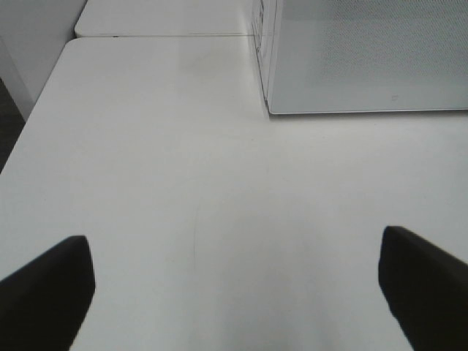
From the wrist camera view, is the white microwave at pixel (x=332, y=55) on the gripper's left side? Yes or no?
no
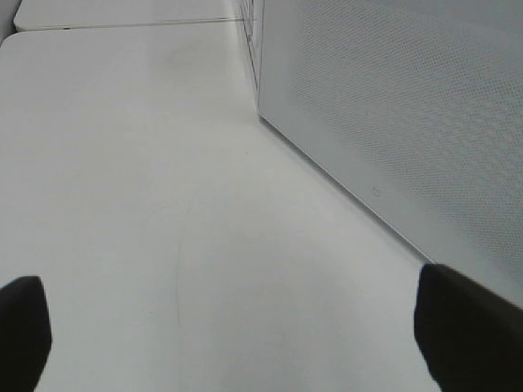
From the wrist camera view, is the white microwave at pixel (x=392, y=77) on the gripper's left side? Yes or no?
no
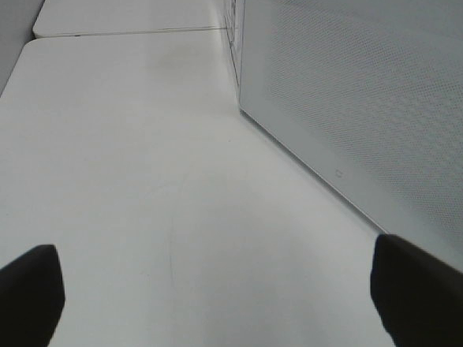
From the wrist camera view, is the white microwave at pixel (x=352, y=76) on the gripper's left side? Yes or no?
no
